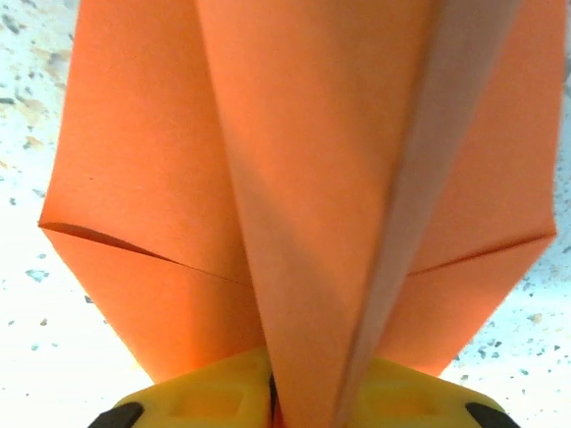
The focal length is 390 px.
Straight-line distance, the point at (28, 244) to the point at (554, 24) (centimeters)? 10.6cm
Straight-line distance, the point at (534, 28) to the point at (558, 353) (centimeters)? 8.2cm
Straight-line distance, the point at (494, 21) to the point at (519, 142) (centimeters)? 2.4cm
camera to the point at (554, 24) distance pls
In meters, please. 0.066m
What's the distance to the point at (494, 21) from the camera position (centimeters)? 6.1cm
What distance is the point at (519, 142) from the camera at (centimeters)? 7.3cm
